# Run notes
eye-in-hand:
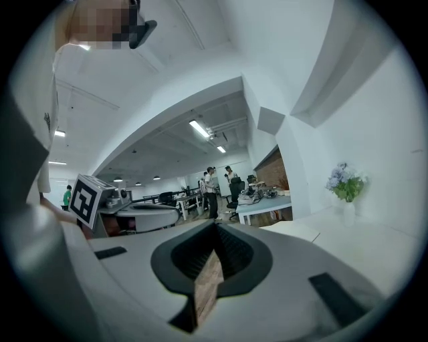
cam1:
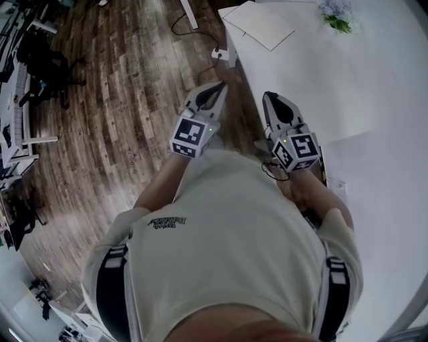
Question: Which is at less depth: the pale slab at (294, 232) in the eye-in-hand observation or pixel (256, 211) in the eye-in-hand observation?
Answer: the pale slab at (294, 232) in the eye-in-hand observation

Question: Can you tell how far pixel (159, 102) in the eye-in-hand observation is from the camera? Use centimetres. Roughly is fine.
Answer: 114cm

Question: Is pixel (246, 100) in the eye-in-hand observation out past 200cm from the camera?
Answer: no

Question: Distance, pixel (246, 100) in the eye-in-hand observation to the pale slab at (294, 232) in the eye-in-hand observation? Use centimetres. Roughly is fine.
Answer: 133cm

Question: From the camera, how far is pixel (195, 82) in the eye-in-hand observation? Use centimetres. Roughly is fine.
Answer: 96cm

